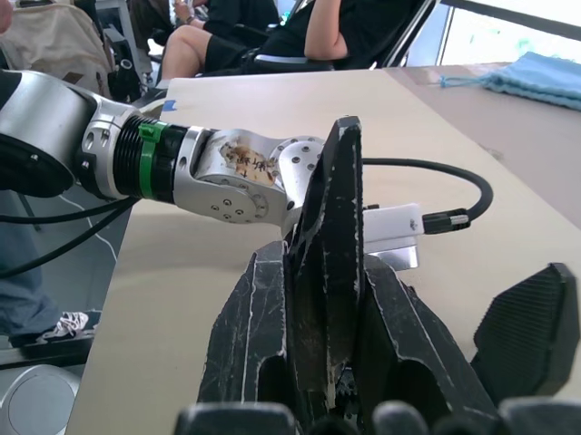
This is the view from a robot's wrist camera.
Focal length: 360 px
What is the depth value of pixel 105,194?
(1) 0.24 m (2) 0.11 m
1
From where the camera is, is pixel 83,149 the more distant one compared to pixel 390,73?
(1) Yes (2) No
2
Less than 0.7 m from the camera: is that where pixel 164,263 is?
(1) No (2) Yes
2
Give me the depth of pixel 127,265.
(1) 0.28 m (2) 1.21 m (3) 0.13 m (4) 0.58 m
1
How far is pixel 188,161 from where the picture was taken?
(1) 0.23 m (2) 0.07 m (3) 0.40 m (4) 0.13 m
1
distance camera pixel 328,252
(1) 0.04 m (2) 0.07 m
2
